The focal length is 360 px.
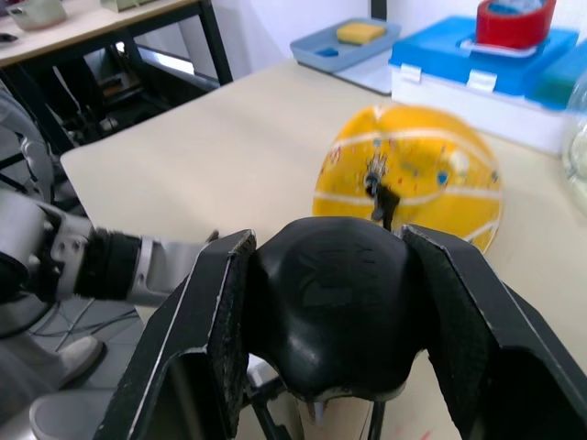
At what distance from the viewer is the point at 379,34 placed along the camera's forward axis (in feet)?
2.59

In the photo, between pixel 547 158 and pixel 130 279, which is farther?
pixel 547 158

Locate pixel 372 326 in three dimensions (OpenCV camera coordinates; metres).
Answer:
(0.016, 0.022, 0.072)

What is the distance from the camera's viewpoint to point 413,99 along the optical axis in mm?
598

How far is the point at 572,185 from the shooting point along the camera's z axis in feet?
1.34

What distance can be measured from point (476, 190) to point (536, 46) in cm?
37.8

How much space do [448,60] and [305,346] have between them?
564 mm

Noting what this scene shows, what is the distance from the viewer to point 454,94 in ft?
1.75

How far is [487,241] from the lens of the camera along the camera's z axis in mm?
293

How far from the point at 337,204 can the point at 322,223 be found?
264 mm

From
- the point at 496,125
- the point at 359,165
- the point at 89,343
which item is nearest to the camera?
the point at 359,165

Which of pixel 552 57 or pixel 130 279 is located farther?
pixel 552 57

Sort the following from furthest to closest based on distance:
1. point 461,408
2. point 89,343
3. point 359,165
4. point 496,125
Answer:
1. point 89,343
2. point 496,125
3. point 359,165
4. point 461,408

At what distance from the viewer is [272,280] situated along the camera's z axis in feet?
0.26

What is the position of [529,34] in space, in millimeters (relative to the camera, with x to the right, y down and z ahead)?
(328, -257, 494)

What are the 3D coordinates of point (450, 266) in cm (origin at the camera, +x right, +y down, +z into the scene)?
(3.0, 0.9, 7.0)

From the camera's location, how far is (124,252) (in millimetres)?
298

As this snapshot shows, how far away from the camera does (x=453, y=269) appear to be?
0.226 feet

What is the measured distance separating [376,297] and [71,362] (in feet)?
4.48

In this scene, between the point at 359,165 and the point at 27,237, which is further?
the point at 359,165

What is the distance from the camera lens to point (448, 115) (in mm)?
299

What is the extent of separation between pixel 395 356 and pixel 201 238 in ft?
1.38

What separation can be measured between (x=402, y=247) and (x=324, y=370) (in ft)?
0.11
